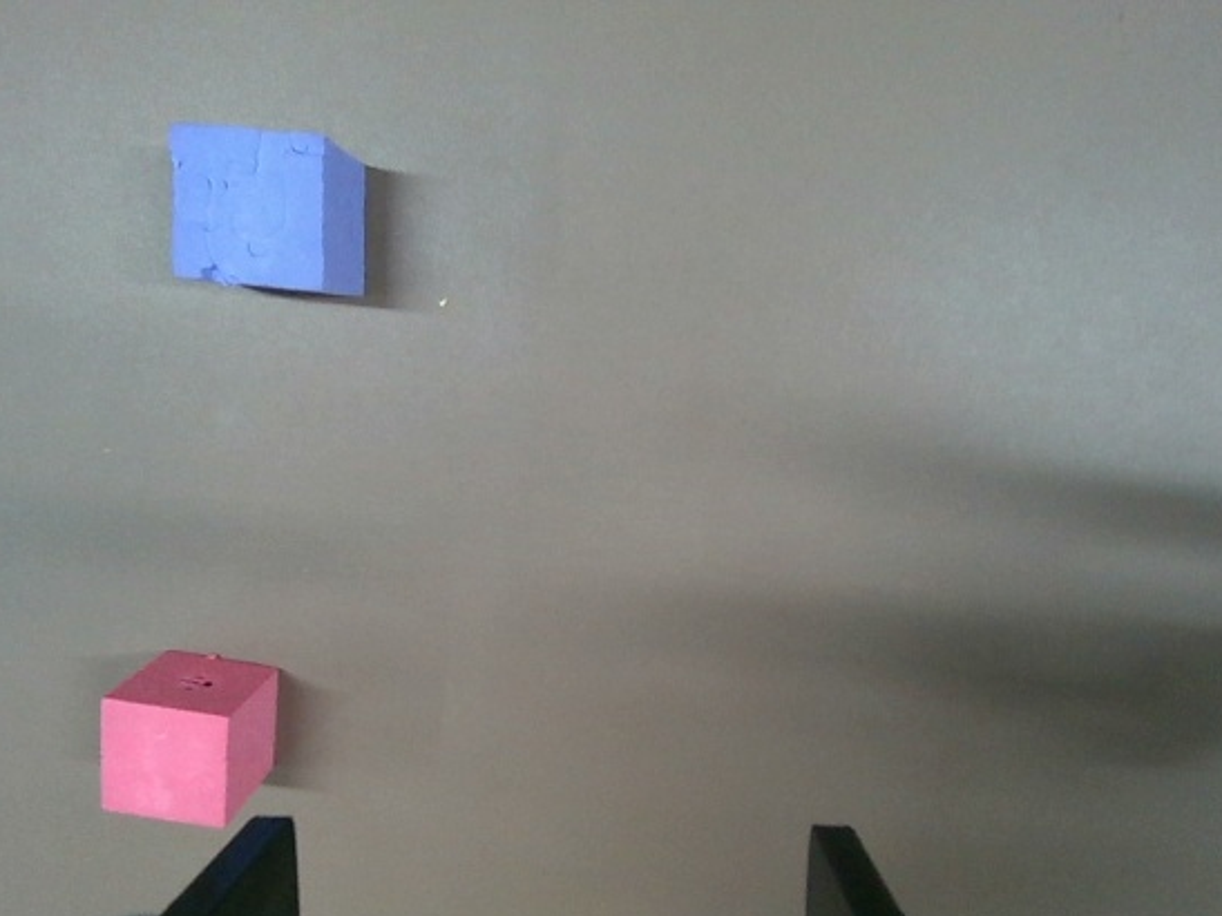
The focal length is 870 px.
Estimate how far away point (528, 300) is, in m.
0.405
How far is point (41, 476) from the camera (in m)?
0.430
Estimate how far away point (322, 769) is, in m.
0.467
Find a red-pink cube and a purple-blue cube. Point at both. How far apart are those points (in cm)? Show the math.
Red-pink cube: at (188, 745), depth ≈ 40.2 cm
Purple-blue cube: at (266, 206), depth ≈ 34.1 cm
Difference in the image plane ≈ 23.5 cm
Depth difference = 40.2 - 34.1 = 6.1 cm
Distance = √(difference in the image plane² + depth difference²) = √(23.5² + 6.1²) = 24.3 cm
